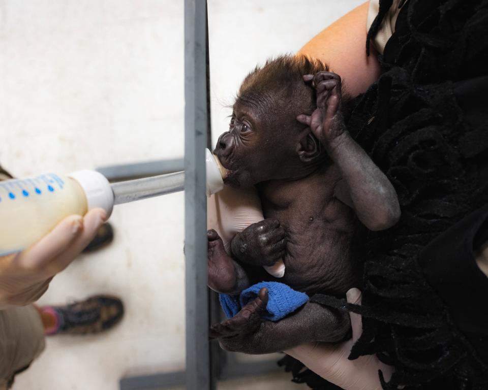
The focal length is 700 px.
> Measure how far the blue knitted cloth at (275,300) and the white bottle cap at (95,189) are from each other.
~23.7 cm
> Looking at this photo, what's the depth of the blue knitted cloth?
~71.7 cm
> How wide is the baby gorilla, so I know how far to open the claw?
~18.9 cm
